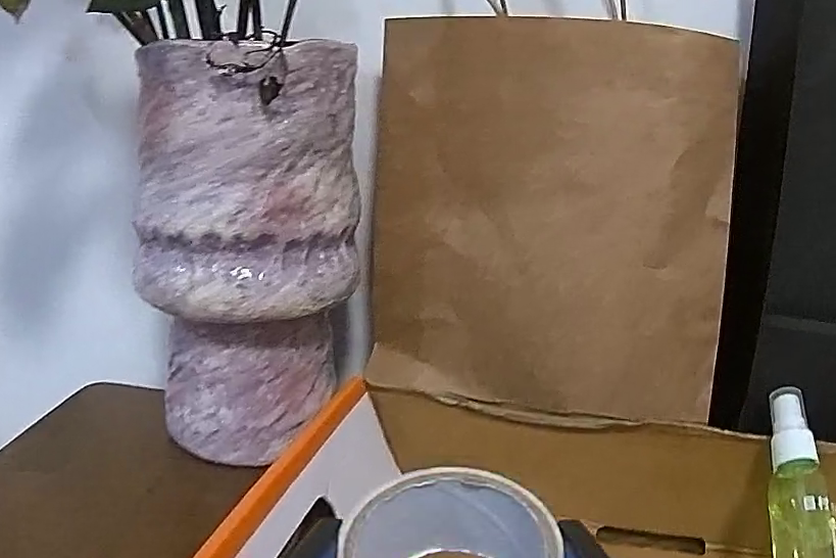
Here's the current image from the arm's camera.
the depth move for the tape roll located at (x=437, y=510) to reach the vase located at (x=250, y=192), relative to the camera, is farther
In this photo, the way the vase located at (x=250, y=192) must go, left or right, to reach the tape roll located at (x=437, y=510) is right.
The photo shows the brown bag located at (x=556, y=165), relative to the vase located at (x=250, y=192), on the right.
